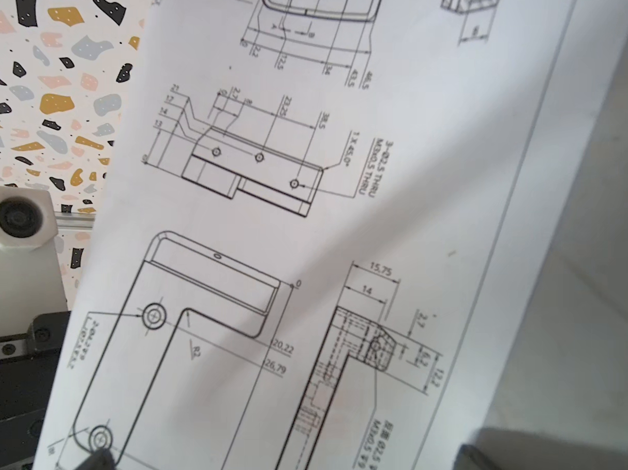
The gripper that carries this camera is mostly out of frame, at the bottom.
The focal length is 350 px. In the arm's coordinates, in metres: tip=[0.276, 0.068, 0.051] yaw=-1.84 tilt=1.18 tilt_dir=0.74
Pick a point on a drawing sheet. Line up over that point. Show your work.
Drawing sheet: pixel (363, 107)
Spot straight below the gripper: (368, 442)
Error right in the picture ≈ 0.000 m
Error up in the picture ≈ 0.099 m
Picture right, in the arm's axes = (cos(yaw), sin(yaw)) = (cos(-1.84), sin(-1.84)) = (-0.266, -0.964)
Picture up, in the arm's axes = (-sin(yaw), cos(yaw)) = (0.964, -0.266)
Move = error right * picture right + error up * picture up = 0.000 * (-0.266, -0.964) + 0.099 * (0.964, -0.266) = (0.095, -0.026) m
New position = tip + move = (0.276, 0.068) + (0.095, -0.026) = (0.371, 0.042) m
Distance to move = sqrt(0.095^2 + (-0.026)^2) = 0.098 m
Lined up before moving (within 0.02 m)? 0.098 >= 0.02, so no
